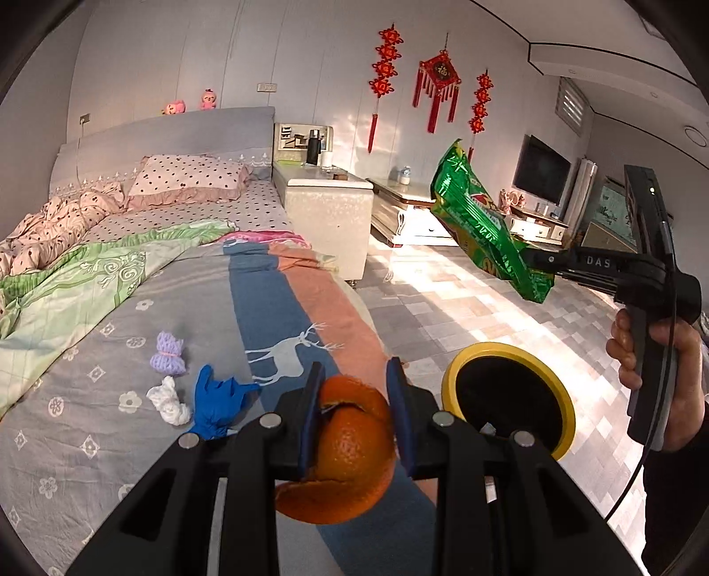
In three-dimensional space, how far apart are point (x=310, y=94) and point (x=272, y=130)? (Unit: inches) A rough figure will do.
~21 inches

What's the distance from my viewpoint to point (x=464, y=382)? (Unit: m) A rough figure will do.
Around 0.46 meters.

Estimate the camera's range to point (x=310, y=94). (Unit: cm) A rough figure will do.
177 centimeters.

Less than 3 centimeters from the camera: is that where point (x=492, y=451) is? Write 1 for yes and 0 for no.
0

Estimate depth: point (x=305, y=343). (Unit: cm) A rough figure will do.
46 centimeters, roughly.

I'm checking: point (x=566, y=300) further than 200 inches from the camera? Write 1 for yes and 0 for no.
0

